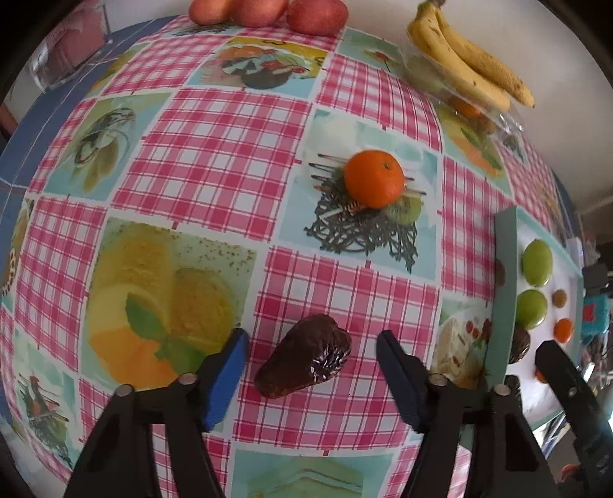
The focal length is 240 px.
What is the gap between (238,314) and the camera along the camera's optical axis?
12.6 centimetres

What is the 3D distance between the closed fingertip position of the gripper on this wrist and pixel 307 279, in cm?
3.0

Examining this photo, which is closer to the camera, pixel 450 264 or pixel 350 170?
pixel 350 170

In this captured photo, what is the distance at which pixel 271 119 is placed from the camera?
14.9cm

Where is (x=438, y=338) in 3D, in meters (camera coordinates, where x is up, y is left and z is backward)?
(-0.050, -0.093, -0.148)

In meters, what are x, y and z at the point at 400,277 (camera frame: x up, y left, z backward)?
(-0.005, -0.060, -0.148)

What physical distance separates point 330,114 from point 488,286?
0.654 feet

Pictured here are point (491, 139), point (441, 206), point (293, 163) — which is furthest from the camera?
point (491, 139)

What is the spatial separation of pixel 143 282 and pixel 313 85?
20.3cm

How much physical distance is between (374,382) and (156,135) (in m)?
0.237

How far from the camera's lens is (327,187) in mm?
149

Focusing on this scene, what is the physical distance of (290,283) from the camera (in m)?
0.134

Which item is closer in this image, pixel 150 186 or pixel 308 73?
pixel 150 186

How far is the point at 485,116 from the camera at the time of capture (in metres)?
0.183

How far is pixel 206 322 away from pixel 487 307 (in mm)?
218

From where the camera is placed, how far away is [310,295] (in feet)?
0.445

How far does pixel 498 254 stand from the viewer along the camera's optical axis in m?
0.166

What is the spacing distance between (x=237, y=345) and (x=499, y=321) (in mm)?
199

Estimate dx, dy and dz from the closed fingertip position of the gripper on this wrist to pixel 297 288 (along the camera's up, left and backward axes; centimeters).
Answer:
(2.4, 0.7, -0.4)

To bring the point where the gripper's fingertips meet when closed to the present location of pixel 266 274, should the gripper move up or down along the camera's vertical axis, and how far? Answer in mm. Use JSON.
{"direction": "up", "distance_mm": 32}

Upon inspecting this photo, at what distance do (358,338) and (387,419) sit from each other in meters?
0.066

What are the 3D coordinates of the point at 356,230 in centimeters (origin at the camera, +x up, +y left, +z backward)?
(2.5, -3.0, -14.8)

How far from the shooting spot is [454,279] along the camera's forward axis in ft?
0.519

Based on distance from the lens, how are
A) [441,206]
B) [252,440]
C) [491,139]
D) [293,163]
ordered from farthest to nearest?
[491,139] → [441,206] → [293,163] → [252,440]

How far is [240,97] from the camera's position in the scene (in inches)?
5.77

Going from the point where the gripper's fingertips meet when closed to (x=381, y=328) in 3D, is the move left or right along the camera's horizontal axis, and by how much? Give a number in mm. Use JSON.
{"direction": "right", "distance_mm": 45}

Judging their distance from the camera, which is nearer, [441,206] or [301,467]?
[301,467]
